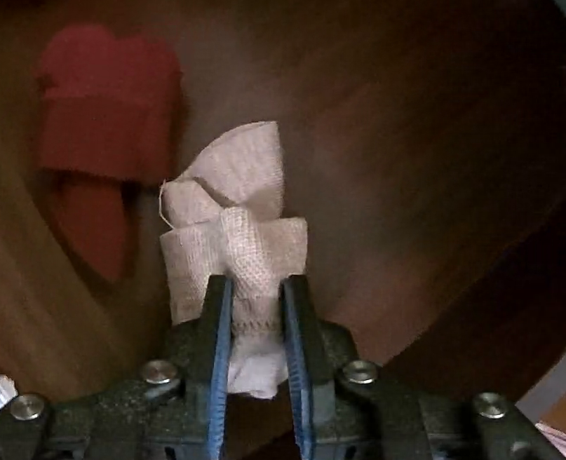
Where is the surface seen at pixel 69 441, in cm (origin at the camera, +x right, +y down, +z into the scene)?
(-3.7, 3.9, 6.4)

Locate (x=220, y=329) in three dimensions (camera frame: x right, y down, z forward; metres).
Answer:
(-0.015, 0.024, 0.100)

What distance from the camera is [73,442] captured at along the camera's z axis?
64mm

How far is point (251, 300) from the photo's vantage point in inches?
4.66

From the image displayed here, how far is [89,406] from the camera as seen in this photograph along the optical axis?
73 millimetres

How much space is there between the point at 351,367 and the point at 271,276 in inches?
1.62

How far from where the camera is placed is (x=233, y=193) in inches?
5.35

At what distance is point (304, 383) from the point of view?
0.273 ft

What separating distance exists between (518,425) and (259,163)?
105 mm

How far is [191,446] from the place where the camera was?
0.222 ft

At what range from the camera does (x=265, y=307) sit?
0.387 feet

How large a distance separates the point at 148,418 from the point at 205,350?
0.023 m

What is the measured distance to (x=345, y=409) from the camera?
0.078 metres

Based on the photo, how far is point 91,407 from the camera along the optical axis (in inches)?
2.89

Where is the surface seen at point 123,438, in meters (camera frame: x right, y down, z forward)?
(-0.026, 0.036, 0.063)
